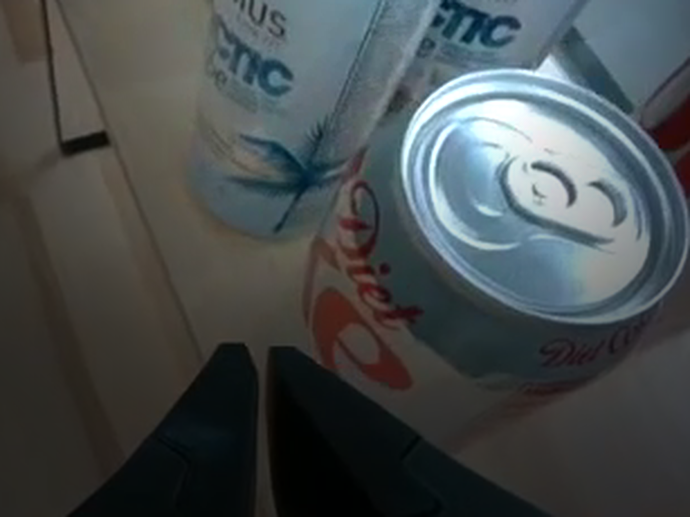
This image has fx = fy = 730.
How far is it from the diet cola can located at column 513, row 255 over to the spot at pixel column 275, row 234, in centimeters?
about 13.3 centimetres
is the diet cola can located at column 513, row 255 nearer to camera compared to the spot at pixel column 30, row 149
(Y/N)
Y
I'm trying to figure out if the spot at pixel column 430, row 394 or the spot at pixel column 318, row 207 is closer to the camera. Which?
the spot at pixel column 430, row 394
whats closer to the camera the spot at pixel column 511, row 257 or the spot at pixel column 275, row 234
the spot at pixel column 511, row 257
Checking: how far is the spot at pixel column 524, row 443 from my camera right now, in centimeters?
about 25.1 centimetres
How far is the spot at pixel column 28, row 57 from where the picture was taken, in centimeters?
about 44.1 centimetres
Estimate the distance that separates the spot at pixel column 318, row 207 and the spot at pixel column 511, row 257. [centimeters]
about 12.0 centimetres
